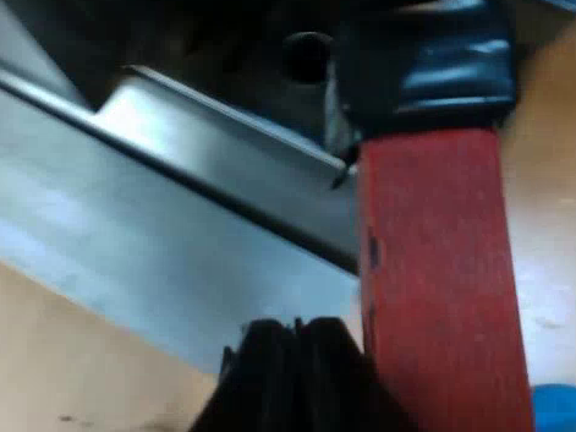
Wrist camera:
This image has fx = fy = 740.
### which of pixel 31,53 and pixel 427,264 does the camera see from farther away
Options: pixel 31,53 | pixel 427,264
pixel 31,53

### How much extra distance from the camera does pixel 39,339 have compared with pixel 308,91?
Options: 4 cm | 26 cm | 7 cm | 14 cm
4 cm

### Of the two, pixel 36,201 and pixel 561,340, which is closest to the camera?
Options: pixel 36,201 | pixel 561,340
pixel 36,201

### How far away from the viewer does pixel 180,371 sit?
Options: 16 cm | 9 cm | 28 cm
28 cm

